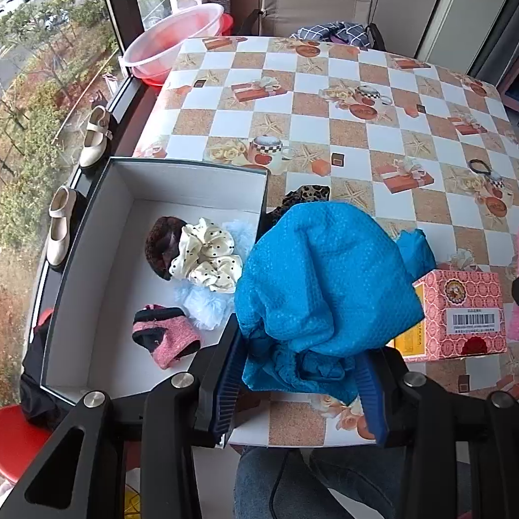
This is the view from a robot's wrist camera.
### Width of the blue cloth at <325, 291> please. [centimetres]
The estimated width of the blue cloth at <325, 291> is 4.8 cm.

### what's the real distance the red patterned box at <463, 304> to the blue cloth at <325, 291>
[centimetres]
The 3D distance between the red patterned box at <463, 304> and the blue cloth at <325, 291> comes to 18.8 cm.

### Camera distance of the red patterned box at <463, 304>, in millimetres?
The estimated depth of the red patterned box at <463, 304> from the camera is 225 mm.

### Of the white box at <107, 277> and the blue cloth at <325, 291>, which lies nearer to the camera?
Comparing how far the white box at <107, 277> and the blue cloth at <325, 291> are from the camera, the nearer is the blue cloth.

